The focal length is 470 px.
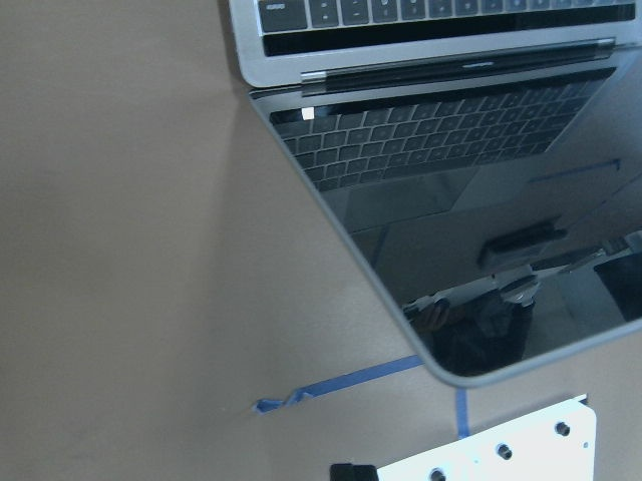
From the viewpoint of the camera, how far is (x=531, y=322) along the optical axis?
0.120m

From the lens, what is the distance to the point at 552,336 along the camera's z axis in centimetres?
11.5

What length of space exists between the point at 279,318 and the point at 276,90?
14.0cm

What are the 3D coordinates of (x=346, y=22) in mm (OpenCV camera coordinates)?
(14, -127, 269)

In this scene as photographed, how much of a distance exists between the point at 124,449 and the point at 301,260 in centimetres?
15.9

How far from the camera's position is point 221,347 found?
0.293 meters

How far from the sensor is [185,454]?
300 millimetres

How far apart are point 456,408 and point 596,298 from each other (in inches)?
10.52

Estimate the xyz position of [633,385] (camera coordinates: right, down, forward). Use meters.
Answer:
(0.291, 0.132, 0.432)

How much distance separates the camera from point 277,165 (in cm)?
28.2

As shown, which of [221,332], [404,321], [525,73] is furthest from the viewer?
[525,73]

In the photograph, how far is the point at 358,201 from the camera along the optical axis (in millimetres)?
173

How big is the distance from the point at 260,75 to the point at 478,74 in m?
0.143

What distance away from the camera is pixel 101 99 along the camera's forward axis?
24.4 cm

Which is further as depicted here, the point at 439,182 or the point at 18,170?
the point at 18,170

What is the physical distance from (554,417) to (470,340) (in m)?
0.341

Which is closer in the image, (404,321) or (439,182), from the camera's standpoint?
(404,321)

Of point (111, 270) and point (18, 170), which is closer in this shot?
point (18, 170)

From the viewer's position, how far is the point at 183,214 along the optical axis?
270mm

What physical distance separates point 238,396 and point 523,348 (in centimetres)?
23.0

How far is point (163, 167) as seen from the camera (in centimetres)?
26.1

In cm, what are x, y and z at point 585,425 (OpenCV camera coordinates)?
(22.8, 15.8, 40.2)

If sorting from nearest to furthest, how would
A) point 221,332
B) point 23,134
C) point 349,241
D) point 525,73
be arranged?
point 349,241, point 23,134, point 221,332, point 525,73
